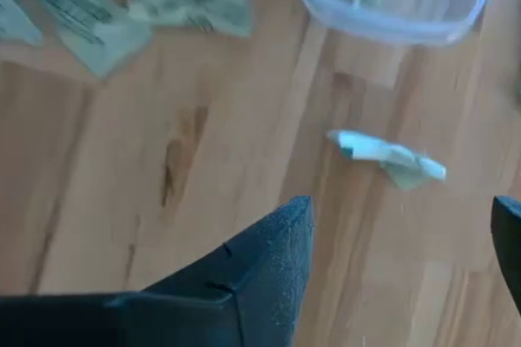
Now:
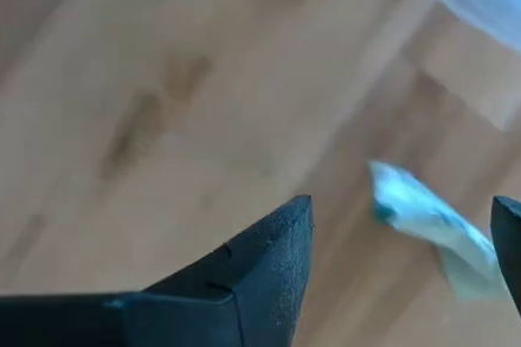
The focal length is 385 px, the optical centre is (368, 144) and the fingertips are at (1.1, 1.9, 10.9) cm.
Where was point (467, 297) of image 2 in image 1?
[407, 188]
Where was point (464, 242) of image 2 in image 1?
[394, 152]
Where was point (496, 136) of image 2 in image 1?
[390, 93]
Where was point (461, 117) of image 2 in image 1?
[366, 89]
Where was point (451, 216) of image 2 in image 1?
[383, 143]
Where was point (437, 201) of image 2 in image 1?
[373, 139]
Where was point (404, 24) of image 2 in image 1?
[314, 46]
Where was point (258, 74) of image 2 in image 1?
[239, 104]
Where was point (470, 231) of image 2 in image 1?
[396, 145]
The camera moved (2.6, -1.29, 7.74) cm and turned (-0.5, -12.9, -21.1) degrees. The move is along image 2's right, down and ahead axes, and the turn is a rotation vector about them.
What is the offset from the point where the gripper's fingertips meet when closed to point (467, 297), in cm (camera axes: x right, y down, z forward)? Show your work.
In image 1: (407, 188)
Lens distortion: small
Without the rotation = (407, 188) rotated by (0.5, 12.9, 21.1) degrees = (477, 214)
Disparity in y = 214 − 297 = -83 px
Pixels from centre = 214 − 144 = 70 px
Depth = (focal length × move down − pixels from centre × move ahead) / disparity = (385 × (-1.29) − 70 × 7.74) / (-83) = (-496.65 − 541.8) / (-83) = -1038.45 / (-83) = 12.5 cm
Right of the camera = (x − centre x) × depth / focal length = (467 − 368) × 12.5 / 385 = 3.2 cm
Down from the camera = (y − centre y) × depth / focal length = (297 − 144) × 12.5 / 385 = 5.0 cm
From the fingertips = (right, down, depth) − fingertips = (3.2, 5.0, 12.5) − (1.1, 1.9, 10.9) = (2.1, 3.1, 1.6) cm
Would closing now pinch that exact spot? no
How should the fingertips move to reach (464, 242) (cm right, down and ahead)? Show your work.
In image 1: (394, 152)
Lens distortion: small
Without the rotation = (394, 152) rotated by (0.5, 12.9, 21.1) degrees = (478, 174)
Disparity in y = 174 − 242 = -68 px
Pixels from centre = 174 − 144 = 30 px
Depth = (focal length × move down − pixels from centre × move ahead) / disparity = (385 × (-1.29) − 30 × 7.74) / (-68) = (-496.65 − 232.2) / (-68) = -728.85 / (-68) = 10.7 cm
Right of the camera = (x − centre x) × depth / focal length = (464 − 368) × 10.7 / 385 = 2.7 cm
Down from the camera = (y − centre y) × depth / focal length = (242 − 144) × 10.7 / 385 = 2.7 cm
From the fingertips = (right, down, depth) − fingertips = (2.7, 2.7, 10.7) − (1.1, 1.9, 10.9) = (1.6, 0.8, -0.2) cm
Would closing now pinch that exact spot? yes
